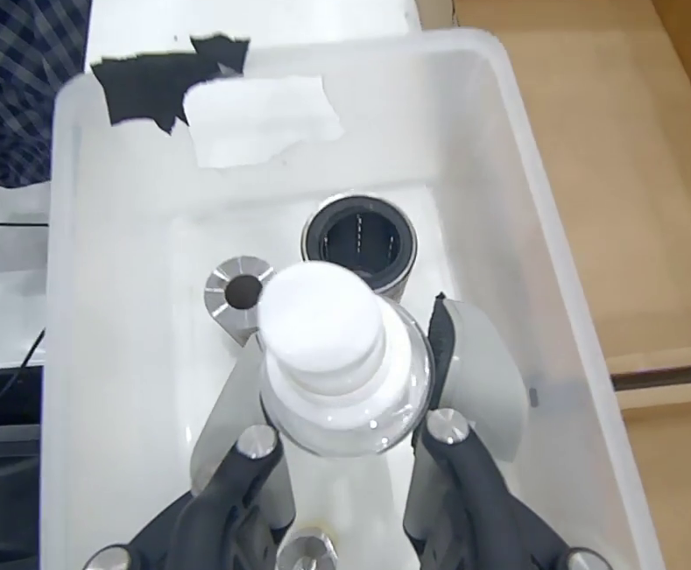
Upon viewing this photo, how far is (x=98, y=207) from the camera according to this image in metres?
0.20

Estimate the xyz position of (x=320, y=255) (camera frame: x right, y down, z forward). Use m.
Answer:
(-0.013, -0.012, 0.191)

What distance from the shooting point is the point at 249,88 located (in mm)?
204

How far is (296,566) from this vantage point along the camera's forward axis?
0.16 m

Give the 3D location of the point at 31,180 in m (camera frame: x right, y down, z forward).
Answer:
(-0.370, -0.121, 0.511)

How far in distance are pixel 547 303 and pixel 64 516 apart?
18.3 cm

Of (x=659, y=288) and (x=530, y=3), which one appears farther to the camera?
(x=530, y=3)

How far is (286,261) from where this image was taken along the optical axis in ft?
0.87

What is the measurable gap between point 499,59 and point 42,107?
42.9cm

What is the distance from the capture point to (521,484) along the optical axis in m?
0.20

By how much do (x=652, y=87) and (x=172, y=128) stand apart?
33.9 cm

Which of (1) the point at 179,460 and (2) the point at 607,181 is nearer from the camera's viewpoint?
(1) the point at 179,460

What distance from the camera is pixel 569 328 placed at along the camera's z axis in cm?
14.6

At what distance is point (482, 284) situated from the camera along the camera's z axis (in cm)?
23.0

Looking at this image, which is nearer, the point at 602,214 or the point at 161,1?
the point at 602,214

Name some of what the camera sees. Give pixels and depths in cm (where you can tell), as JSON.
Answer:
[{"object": "small nut", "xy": [306, 566], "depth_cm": 15.9}, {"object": "white plug", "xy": [324, 327]}]

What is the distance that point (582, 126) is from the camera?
298 millimetres

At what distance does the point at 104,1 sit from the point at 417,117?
29.9 cm
